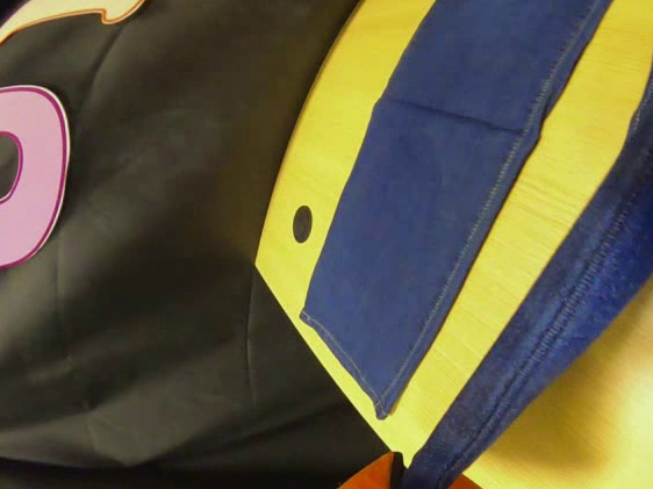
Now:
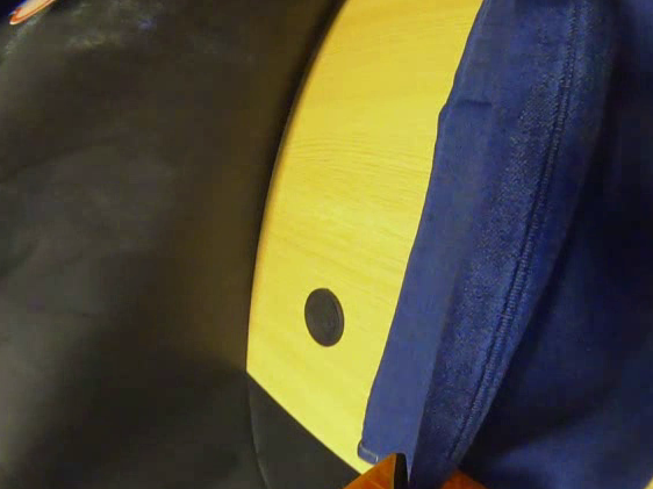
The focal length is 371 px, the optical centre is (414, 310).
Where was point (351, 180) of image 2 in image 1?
[329, 140]
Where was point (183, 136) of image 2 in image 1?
[239, 103]
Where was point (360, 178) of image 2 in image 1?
[333, 139]
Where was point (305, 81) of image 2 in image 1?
[323, 72]
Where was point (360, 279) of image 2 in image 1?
[321, 197]
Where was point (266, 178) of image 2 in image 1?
[291, 133]
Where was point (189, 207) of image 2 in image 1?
[238, 146]
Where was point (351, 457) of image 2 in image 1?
[297, 312]
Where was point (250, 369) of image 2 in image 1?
[259, 259]
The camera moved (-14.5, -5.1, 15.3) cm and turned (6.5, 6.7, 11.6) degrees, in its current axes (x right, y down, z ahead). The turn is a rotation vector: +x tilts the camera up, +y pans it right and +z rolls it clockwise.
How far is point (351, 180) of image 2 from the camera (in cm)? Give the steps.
Same point in image 1: (329, 140)
Lens distortion: too large to triangulate
Estimated depth ≈ 25.0 cm
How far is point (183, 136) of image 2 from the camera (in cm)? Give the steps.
Same point in image 1: (239, 103)
Lens distortion: too large to triangulate
Estimated depth ≈ 23.0 cm
